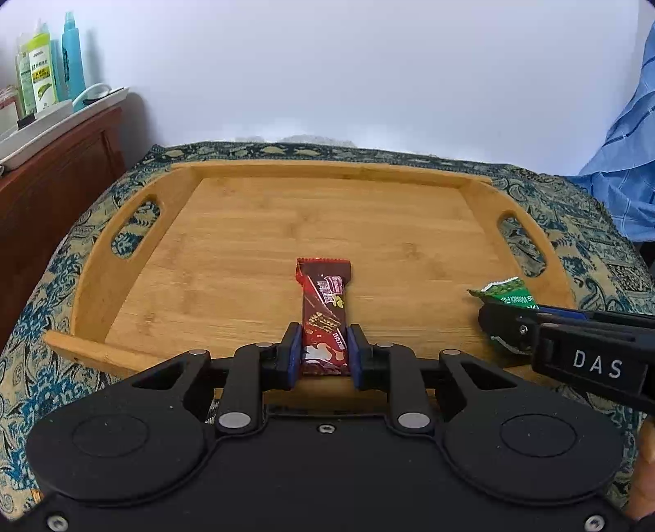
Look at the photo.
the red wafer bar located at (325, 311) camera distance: 7 inches
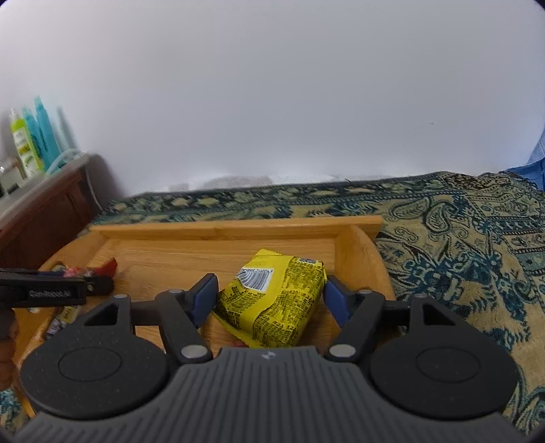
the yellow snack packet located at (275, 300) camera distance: 5 inches
